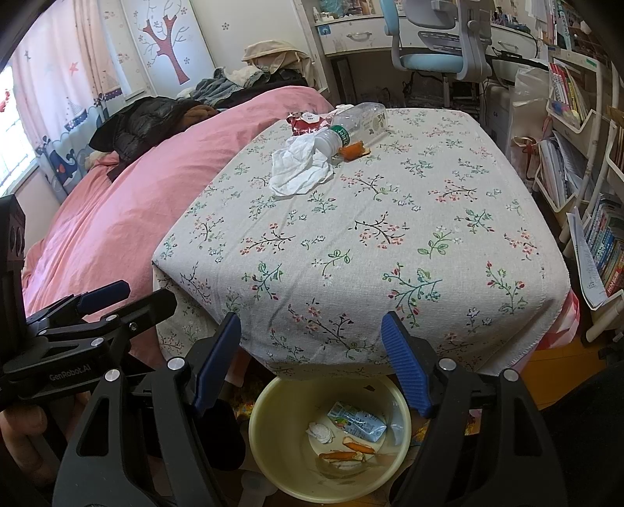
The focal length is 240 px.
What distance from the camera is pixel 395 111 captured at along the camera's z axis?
45.9cm

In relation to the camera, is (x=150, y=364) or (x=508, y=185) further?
(x=150, y=364)

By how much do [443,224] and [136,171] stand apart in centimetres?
77.9

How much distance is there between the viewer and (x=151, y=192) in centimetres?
38.7

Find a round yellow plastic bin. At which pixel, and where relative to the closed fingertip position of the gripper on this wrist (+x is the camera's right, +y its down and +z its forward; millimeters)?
(281, 448), offset (-52, 308, 189)

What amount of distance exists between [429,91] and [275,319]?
1723 millimetres

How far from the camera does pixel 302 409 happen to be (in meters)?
0.398

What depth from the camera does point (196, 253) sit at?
265mm

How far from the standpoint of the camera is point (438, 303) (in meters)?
0.160

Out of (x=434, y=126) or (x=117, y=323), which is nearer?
(x=117, y=323)

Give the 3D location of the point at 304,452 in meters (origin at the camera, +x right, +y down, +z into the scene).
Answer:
(-0.011, 0.424, 0.379)

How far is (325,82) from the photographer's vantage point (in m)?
1.032

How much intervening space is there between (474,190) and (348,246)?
6.60 inches

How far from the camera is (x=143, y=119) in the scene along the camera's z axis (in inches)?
30.52

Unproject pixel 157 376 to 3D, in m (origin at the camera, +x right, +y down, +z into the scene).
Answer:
(-0.053, 0.043, 0.063)

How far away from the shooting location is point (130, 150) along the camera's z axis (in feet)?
2.426

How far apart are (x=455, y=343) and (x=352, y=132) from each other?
12.50 inches

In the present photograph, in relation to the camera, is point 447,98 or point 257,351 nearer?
point 257,351
